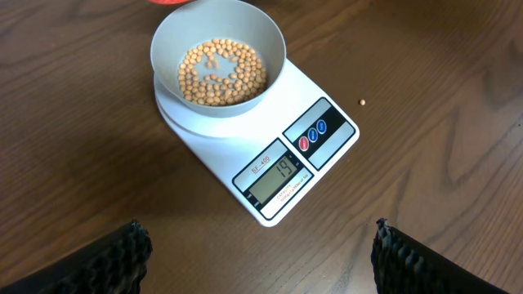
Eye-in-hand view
Sideways and up-down adjustment to point the claw at the bowl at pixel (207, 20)?
Answer: 56 mm left / 70 mm up
How far should the hand move laterally to line up with the white scale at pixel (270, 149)?
Answer: 7 mm right
How far does the TCP still need to travel forward to reach the level of the display?
Answer: 162 mm
Is it a move to the right to line the TCP up with the display? Answer yes or no.
Answer: yes
